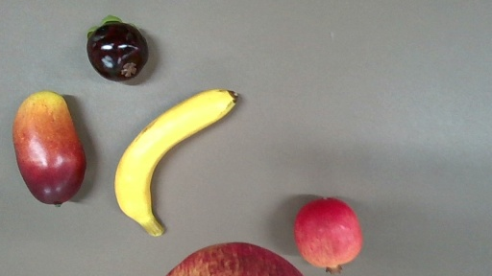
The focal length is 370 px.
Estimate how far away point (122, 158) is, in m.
0.406
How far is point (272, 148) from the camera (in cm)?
44.4
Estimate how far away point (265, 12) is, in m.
0.418
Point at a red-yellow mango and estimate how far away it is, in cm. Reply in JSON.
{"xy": [47, 146], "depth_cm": 38.2}
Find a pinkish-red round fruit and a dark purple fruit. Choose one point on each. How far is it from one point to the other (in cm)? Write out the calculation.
Pinkish-red round fruit: at (328, 232), depth ≈ 39.1 cm
Dark purple fruit: at (117, 50), depth ≈ 37.2 cm
Gap across the image ≈ 28.3 cm
Depth gap = 39.1 − 37.2 = 1.9 cm
Distance = √(gap across the image² + depth gap²) = √(28.3² + 1.9²) = 28.4 cm
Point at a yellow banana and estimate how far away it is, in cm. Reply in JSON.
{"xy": [162, 150], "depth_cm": 40.7}
